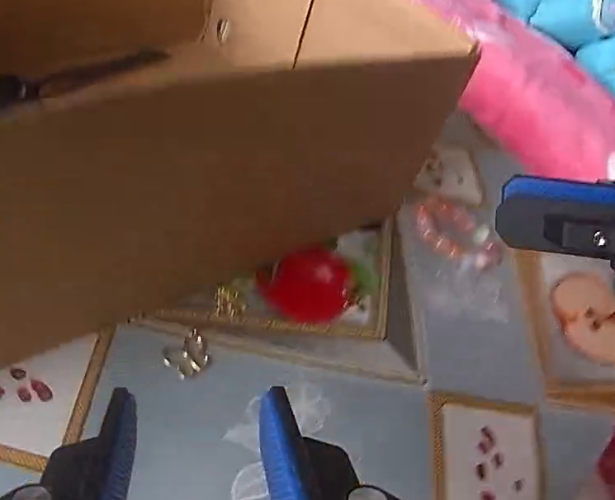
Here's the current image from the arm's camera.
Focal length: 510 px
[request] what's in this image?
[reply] A gripper's blue and black fingers are over a surface printed with framed fruit pictures, with a cardboard box, a beaded bracelet, small shiny ornaments and some pink and blue items around.
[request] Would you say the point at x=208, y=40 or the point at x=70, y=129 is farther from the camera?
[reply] the point at x=208, y=40
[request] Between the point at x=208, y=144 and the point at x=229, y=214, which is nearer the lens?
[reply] the point at x=208, y=144
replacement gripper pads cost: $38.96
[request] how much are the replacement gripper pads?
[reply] The replacement gripper pads cost $38.96.
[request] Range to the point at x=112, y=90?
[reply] 10.8 cm
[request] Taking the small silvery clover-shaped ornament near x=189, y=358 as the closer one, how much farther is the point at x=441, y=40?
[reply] 3.8 cm
